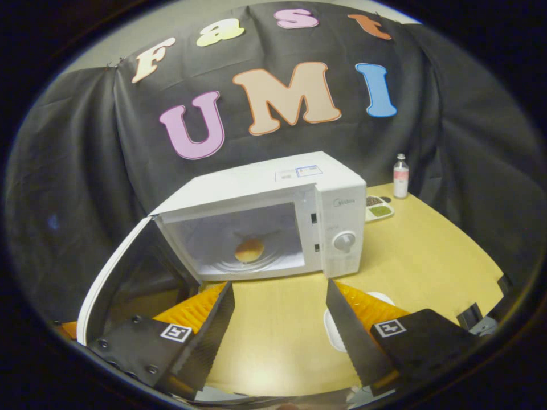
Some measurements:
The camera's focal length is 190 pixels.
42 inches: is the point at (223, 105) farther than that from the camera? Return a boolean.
False
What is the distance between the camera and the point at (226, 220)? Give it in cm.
About 62.9 centimetres.
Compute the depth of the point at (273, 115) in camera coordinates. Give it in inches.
It's 23.7 inches away.
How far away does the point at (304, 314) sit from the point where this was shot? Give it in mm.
The point at (304, 314) sits about 303 millimetres away.
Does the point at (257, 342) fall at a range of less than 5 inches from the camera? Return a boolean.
False
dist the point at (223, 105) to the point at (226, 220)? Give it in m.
Roughly 0.497 metres.
